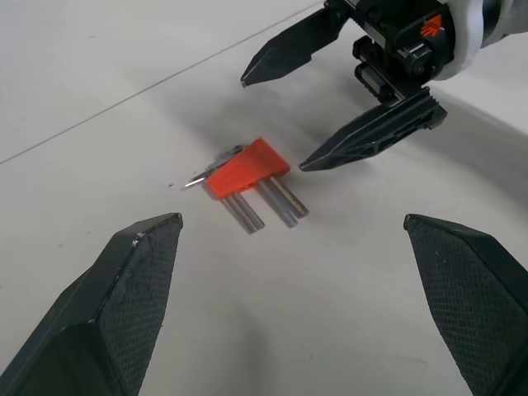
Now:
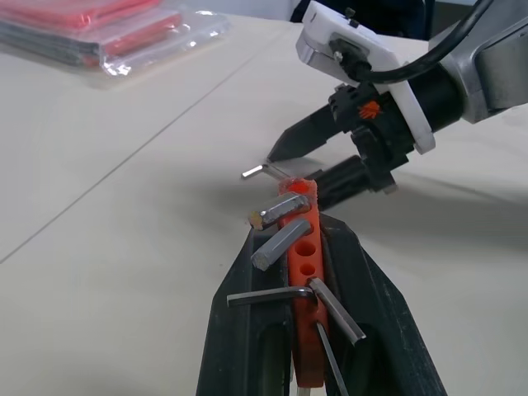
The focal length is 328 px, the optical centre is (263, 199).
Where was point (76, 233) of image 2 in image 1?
[217, 76]
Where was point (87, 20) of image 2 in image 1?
out of view
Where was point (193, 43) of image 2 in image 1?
out of view
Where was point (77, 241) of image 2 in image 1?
[217, 81]
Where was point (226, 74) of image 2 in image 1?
out of view
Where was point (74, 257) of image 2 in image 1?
[215, 92]
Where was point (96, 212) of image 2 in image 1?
[234, 66]
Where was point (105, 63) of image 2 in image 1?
out of view
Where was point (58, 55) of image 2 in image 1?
out of view
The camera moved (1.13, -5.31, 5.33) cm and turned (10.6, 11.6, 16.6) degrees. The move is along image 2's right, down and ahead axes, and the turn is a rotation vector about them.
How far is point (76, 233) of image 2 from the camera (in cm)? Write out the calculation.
Match in image 1: (217, 76)
Lens distortion: small
Corrected for the turn = (217, 76) rotated by (-10.6, -11.6, -16.6) degrees = (125, 163)
Parallax in y = 163 - 233 = -70 px
Pixels from centre = 163 - 199 = -36 px
Depth = (focal length × move down - pixels from centre × move ahead) / parallax = (328 × (-5.31) - (-36) × 5.33) / (-70) = (-1741.68 - (-191.88)) / (-70) = -1549.8 / (-70) = 22.1 cm
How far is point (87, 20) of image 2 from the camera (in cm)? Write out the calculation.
Match in image 1: out of view, so can't triangulate
Depth ≈ 39.9 cm
